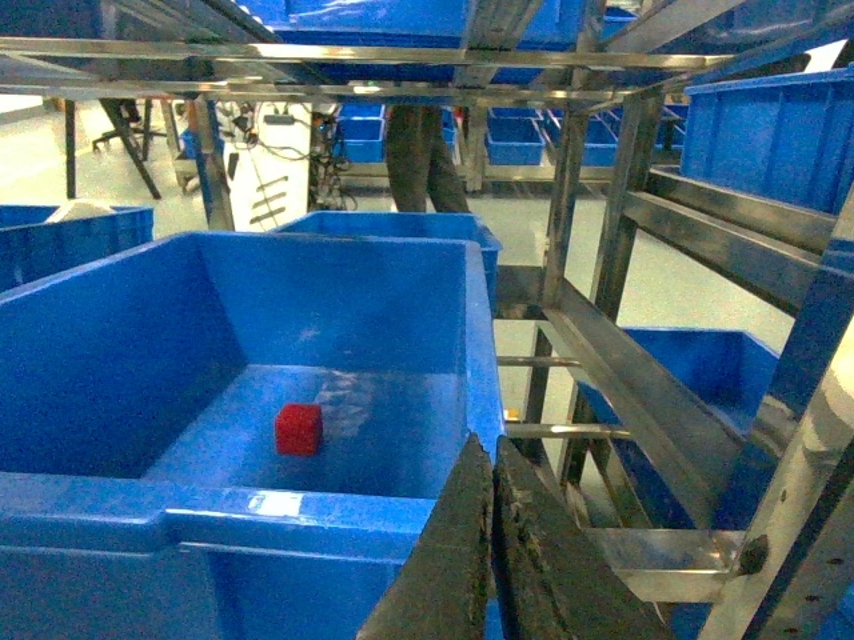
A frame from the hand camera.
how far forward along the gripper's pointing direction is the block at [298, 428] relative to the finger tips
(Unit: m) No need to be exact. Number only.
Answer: 0.30
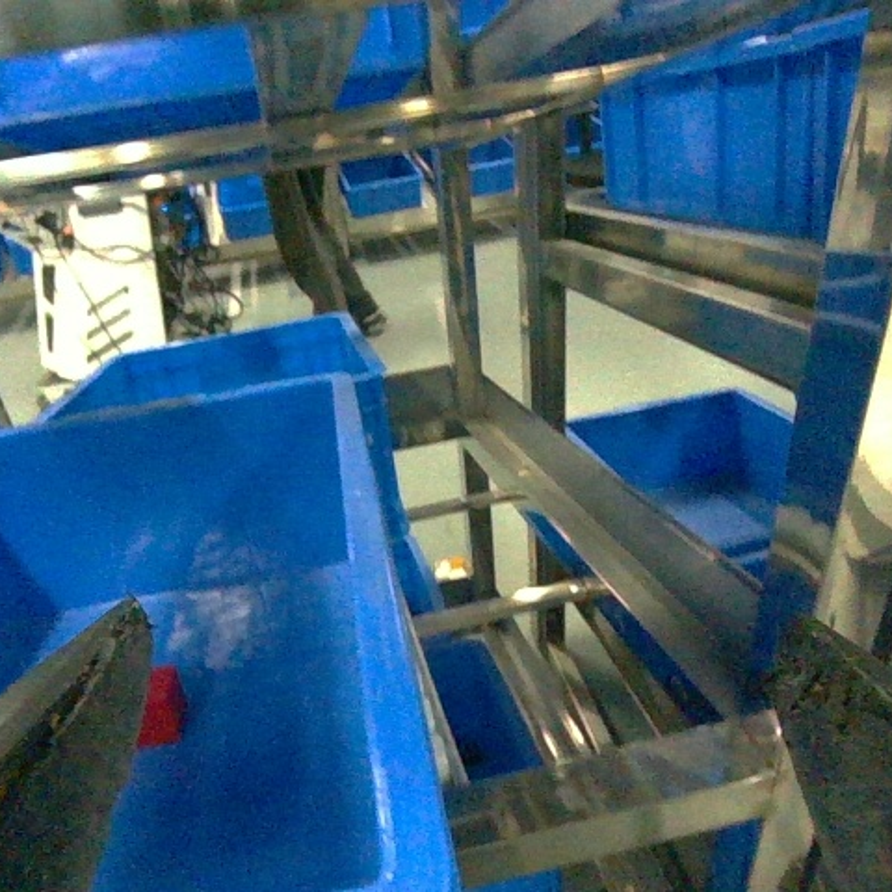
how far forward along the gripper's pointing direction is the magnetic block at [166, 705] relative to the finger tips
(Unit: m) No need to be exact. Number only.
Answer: 0.25
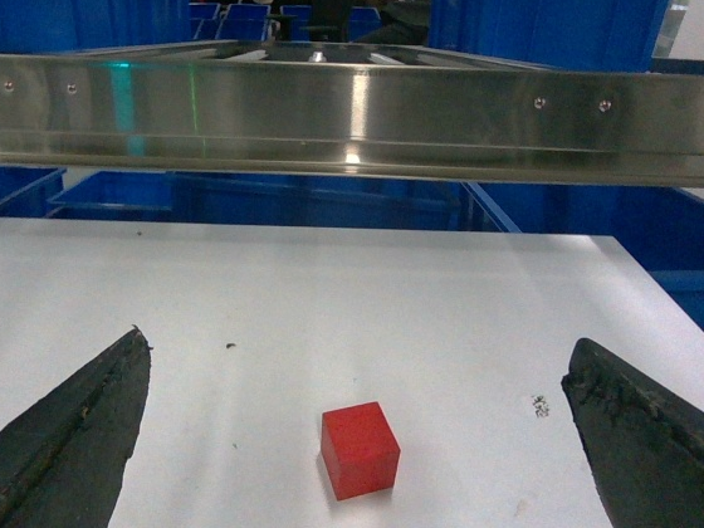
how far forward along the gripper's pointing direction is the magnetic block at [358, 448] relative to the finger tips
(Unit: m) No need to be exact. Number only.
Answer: 0.10
